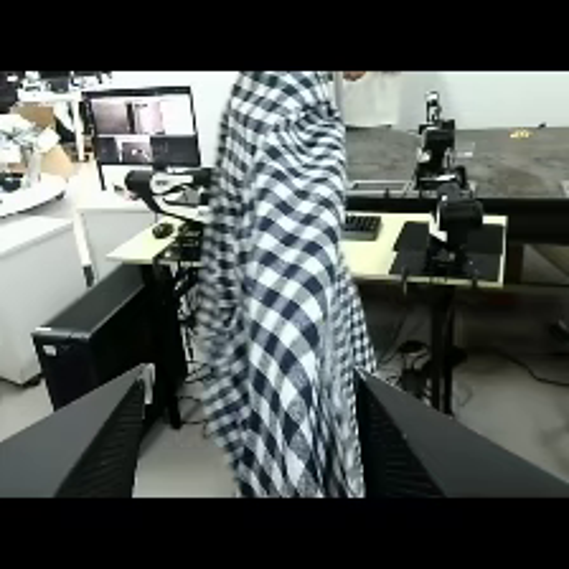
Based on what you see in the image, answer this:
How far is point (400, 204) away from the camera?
232.8 centimetres

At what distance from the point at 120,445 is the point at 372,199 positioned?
92.49 inches

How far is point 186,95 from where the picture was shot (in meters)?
3.824

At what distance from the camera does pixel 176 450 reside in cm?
14.6

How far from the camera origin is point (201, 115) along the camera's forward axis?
3834 millimetres

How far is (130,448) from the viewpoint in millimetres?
126

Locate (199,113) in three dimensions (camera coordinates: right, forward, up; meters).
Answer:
(-0.315, 3.834, 1.335)

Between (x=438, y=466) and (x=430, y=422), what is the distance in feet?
0.059

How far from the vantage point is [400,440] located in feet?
0.436

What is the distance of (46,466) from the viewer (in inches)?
4.53

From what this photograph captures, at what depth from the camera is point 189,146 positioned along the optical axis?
394.9cm

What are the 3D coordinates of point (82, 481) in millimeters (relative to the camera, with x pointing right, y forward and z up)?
(-33, 115, -33)

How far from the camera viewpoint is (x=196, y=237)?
2290 millimetres

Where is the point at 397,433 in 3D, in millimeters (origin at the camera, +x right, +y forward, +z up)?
(35, 135, -27)
